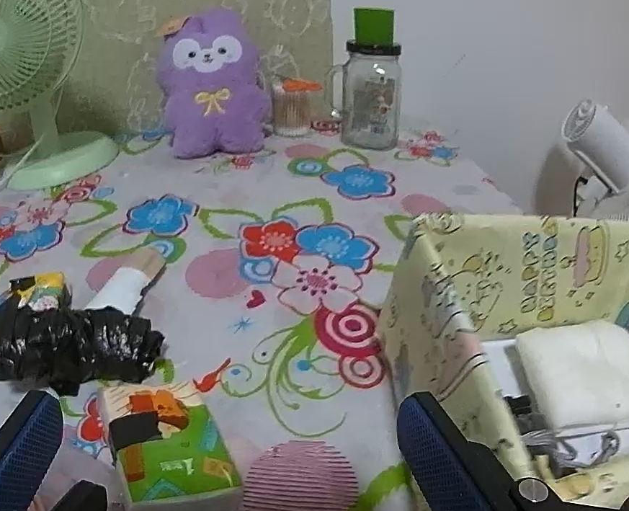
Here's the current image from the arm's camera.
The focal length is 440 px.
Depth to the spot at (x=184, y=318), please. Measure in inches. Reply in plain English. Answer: From where the picture was taken, the spot at (x=184, y=318) is about 11.8 in away.
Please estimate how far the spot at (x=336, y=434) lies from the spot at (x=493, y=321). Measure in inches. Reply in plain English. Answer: A string stretched from the spot at (x=336, y=434) to the spot at (x=493, y=321) would measure 4.7 in.
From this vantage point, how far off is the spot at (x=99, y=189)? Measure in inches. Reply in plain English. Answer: The distance from the camera to the spot at (x=99, y=189) comes out to 18.7 in.
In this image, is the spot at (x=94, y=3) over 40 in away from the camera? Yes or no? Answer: No
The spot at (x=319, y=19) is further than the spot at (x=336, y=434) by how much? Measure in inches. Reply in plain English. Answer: How much farther the spot at (x=319, y=19) is than the spot at (x=336, y=434) from the camera: 15.1 in.
